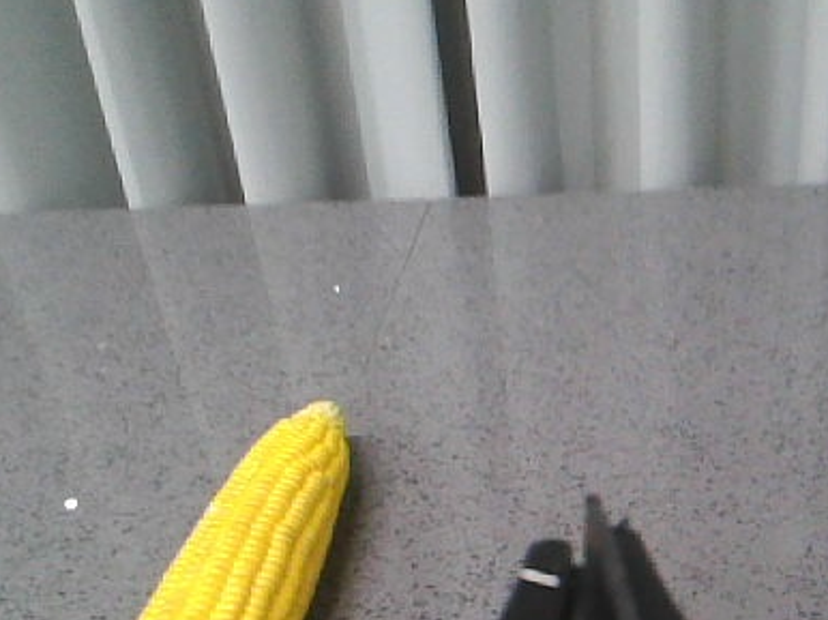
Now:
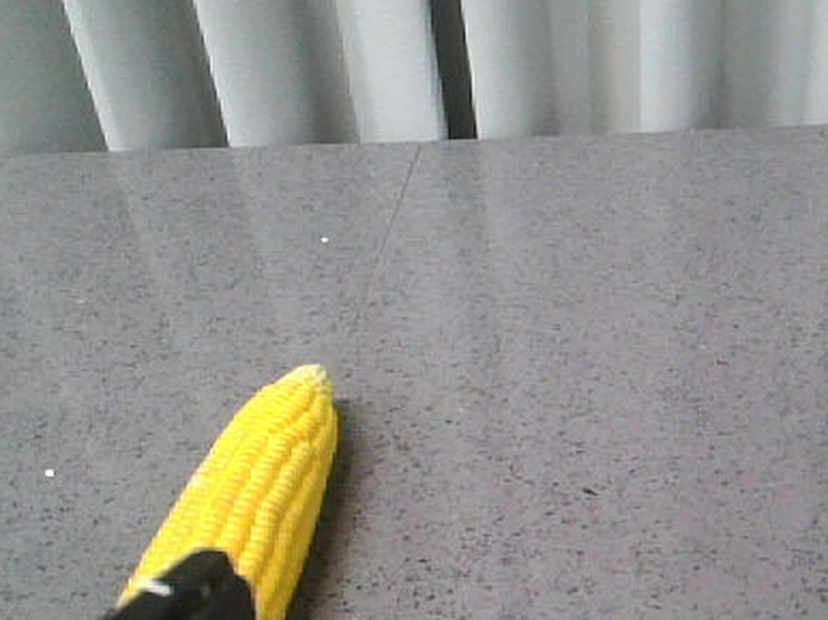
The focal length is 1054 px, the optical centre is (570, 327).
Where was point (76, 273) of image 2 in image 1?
[97, 320]
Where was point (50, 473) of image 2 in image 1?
[70, 505]
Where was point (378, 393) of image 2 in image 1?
[387, 431]
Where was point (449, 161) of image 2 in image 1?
[457, 217]
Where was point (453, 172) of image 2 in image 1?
[461, 227]
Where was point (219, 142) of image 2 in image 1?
[236, 199]
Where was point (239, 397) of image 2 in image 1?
[253, 434]
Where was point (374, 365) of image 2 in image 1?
[383, 405]
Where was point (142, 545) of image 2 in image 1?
[159, 572]
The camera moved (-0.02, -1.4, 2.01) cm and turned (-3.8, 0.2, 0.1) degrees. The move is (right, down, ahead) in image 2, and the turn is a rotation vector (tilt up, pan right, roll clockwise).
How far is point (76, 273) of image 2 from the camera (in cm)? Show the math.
In image 1: (97, 320)
Lens distortion: small
Corrected for the turn = (97, 320) rotated by (3.8, -0.2, -0.1) degrees = (91, 251)
Parallax in y = 251 - 273 = -22 px
Pixels from centre = 251 - 327 = -76 px
Depth = (focal length * move down - pixels from centre * move ahead) / parallax = (1054 * (-1.4) - (-76) * 2.01) / (-22) = (-1475.6 - (-152.76)) / (-22) = -1322.84 / (-22) = 60.1 cm
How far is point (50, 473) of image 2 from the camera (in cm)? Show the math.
In image 1: (70, 505)
Lens distortion: small
Corrected for the turn = (70, 505) rotated by (3.8, -0.2, -0.1) degrees = (70, 435)
Parallax in y = 435 - 473 = -38 px
Pixels from centre = 435 - 327 = 108 px
Depth = (focal length * move down - pixels from centre * move ahead) / parallax = (1054 * (-1.4) - 108 * 2.01) / (-38) = (-1475.6 - 217.08) / (-38) = -1692.68 / (-38) = 44.5 cm
